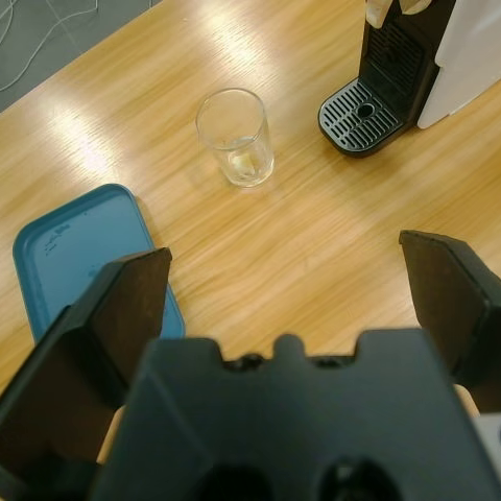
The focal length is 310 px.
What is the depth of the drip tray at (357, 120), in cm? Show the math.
Physical size ≈ 7.8 cm
Opposite edges: (332, 142), (380, 98)
Apparent size = √((380 - 332)² + (142 - 98)²) = 65 px
Distance = focal length × physical size / apparent size = 310 × 7.8 / 65 = 37.2 cm
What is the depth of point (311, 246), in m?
0.359
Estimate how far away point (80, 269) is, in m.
0.382
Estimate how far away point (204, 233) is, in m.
0.377
